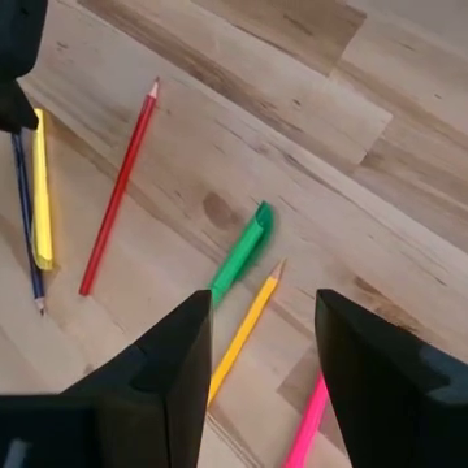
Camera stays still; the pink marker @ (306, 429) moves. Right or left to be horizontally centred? Left
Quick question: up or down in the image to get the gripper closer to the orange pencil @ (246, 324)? Down
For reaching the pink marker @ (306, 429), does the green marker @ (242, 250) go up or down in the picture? Down
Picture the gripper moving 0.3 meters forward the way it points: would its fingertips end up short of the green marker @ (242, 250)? No
